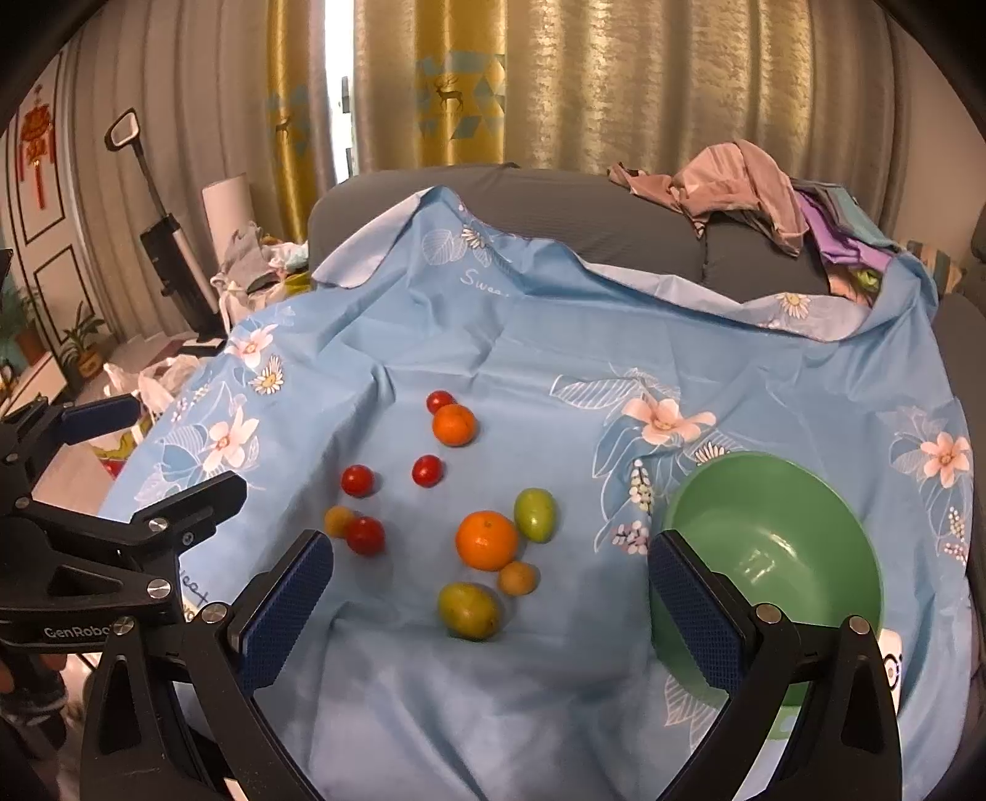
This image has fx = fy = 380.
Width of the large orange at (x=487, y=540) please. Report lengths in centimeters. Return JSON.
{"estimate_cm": 4.5}

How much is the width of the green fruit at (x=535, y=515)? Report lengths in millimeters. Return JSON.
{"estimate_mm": 33}

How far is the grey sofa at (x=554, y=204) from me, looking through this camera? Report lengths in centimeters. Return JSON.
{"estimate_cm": 55.9}

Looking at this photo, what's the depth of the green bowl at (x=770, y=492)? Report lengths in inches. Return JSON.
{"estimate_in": 10.3}

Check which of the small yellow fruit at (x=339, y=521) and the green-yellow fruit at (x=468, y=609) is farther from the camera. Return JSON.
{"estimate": "small yellow fruit"}

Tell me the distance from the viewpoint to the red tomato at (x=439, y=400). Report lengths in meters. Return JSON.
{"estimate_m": 0.387}

